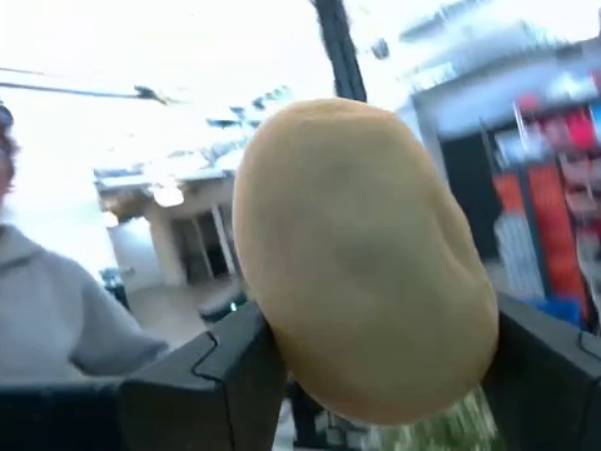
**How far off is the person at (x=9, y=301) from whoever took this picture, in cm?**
roughly 63.9 centimetres

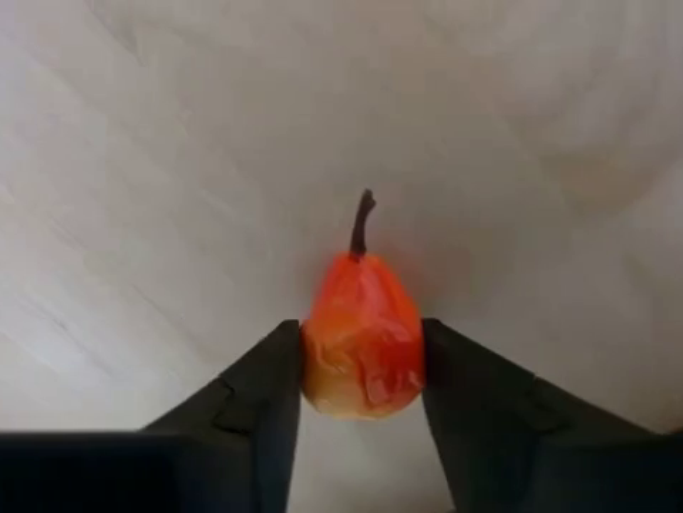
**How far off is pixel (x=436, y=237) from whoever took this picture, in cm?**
roughly 9.7 centimetres

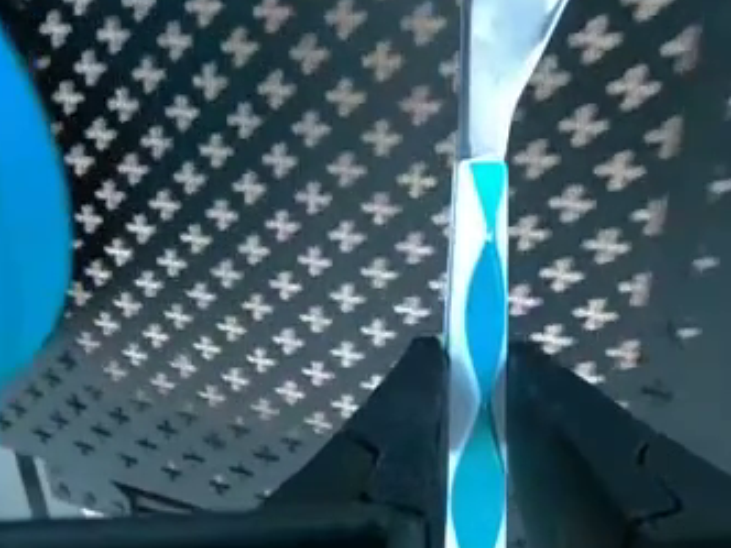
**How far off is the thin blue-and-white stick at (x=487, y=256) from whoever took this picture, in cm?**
roughly 10.0 centimetres

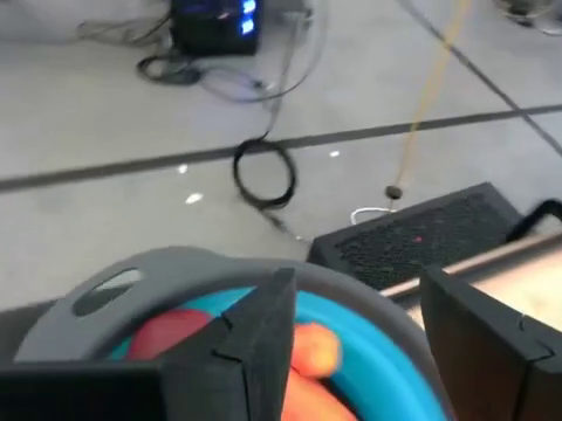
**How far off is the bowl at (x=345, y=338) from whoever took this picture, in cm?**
roughly 21.6 centimetres

